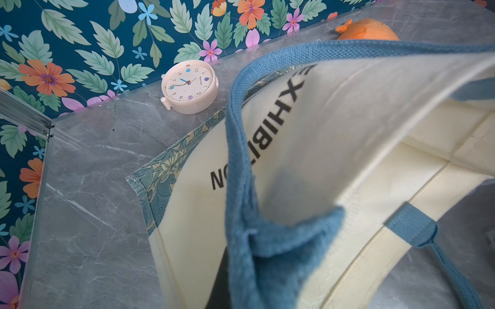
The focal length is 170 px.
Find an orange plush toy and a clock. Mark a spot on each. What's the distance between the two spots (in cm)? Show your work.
Orange plush toy: at (366, 29), depth: about 31.5 cm
Clock: at (189, 82), depth: about 40.1 cm
Difference in the image plane: about 35.2 cm
Depth difference = 40.1 - 31.5 = 8.6 cm
Distance = sqrt(difference in the image plane^2 + depth difference^2) = sqrt(35.2^2 + 8.6^2) = 36.2 cm
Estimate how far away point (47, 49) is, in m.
0.356
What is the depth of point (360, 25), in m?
0.326
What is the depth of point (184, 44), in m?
0.432
